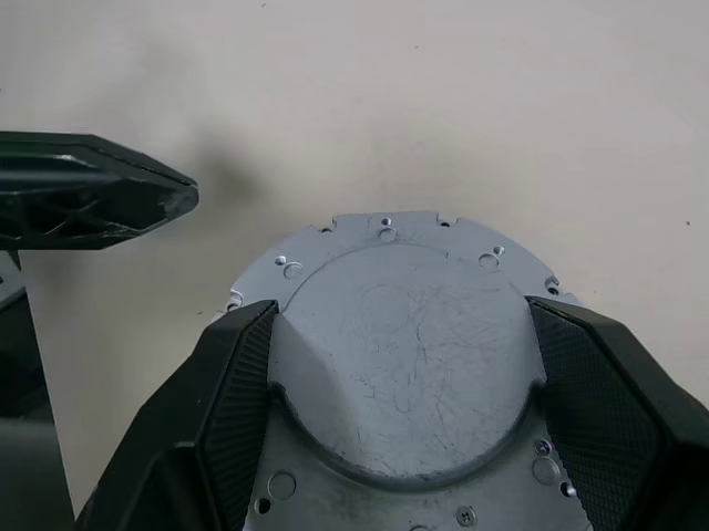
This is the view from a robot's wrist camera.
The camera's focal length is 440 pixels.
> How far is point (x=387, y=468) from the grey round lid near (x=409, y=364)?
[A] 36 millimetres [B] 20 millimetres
B
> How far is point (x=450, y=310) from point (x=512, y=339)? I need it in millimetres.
14 millimetres
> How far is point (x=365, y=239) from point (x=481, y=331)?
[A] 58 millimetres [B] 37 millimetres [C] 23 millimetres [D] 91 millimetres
B
